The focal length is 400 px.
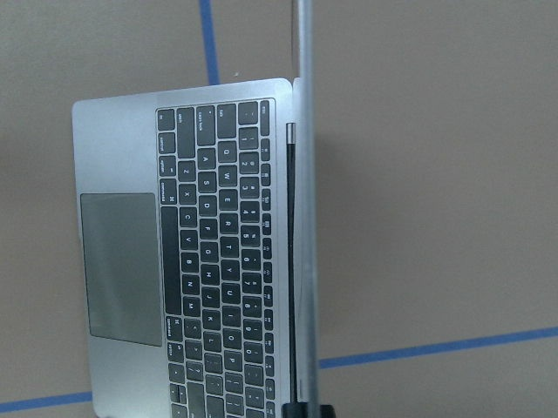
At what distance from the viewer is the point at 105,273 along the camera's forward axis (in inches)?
14.55

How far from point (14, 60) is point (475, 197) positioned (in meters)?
0.465

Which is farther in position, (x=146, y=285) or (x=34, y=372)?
(x=34, y=372)

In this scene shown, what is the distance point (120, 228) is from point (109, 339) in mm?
107

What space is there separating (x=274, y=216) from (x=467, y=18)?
0.280 m

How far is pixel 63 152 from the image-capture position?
385 millimetres

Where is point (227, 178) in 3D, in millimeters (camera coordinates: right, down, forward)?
(-39, -25, 309)

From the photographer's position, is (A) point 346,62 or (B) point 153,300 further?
(A) point 346,62

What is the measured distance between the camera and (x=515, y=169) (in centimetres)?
40.1

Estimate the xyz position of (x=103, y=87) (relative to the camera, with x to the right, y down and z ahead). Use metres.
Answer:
(-0.167, -0.117, 0.384)

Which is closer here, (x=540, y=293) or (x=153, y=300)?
(x=153, y=300)

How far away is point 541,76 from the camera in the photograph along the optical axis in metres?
0.393

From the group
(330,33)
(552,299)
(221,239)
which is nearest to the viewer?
(221,239)

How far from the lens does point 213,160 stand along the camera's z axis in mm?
312

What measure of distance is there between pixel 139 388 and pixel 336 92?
1.087ft

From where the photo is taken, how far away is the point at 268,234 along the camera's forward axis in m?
0.299

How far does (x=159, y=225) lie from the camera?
1.114 feet

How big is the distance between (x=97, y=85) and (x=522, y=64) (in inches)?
16.16

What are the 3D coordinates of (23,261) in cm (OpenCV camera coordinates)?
(-24.9, 5.0, 39.3)

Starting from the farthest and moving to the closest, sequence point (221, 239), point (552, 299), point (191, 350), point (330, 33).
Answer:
point (552, 299), point (330, 33), point (191, 350), point (221, 239)

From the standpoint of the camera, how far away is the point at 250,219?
0.998 ft

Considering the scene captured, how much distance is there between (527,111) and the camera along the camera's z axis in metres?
0.396

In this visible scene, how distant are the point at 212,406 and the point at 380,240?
21.7cm
